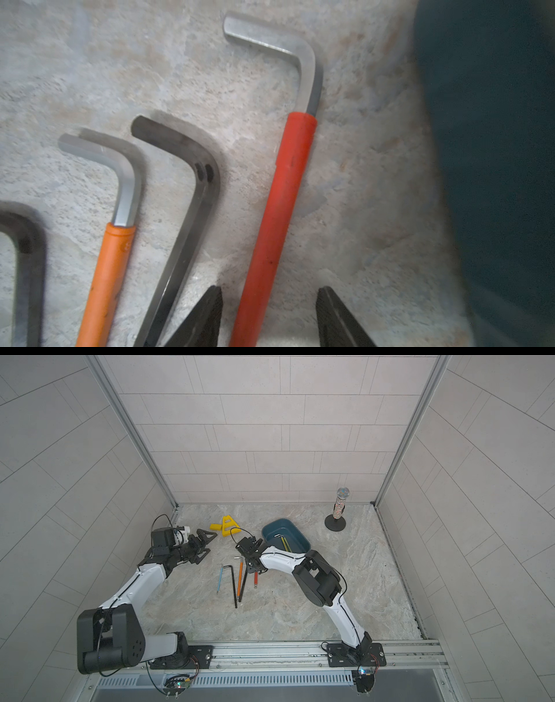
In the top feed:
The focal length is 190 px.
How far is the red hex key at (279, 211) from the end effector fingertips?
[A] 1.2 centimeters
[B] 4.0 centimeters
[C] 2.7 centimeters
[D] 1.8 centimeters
[B] 4.0 centimeters
